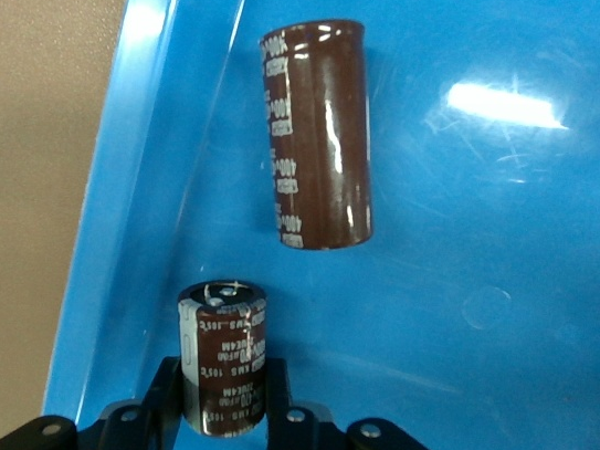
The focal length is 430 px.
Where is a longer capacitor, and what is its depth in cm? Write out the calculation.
Location: (323, 131)
Edges: (311, 22), (325, 249)
Size in the image = √((325 - 311)² + (249 - 22)²) = 227 px
Real size ≈ 6.0 cm
Depth = focal length · real size / size in the image = 430 · 6.0 / 227 = 11.4 cm
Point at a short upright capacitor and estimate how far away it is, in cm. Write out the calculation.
Location: (223, 346)
Edges: (222, 280), (222, 437)
Size in the image = 437 - 280 = 157 px
Real size ≈ 5.2 cm
Depth = focal length · real size / size in the image = 430 · 5.2 / 157 = 14.2 cm
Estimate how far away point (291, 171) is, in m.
0.12
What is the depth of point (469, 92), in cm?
13.3
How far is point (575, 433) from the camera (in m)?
0.15
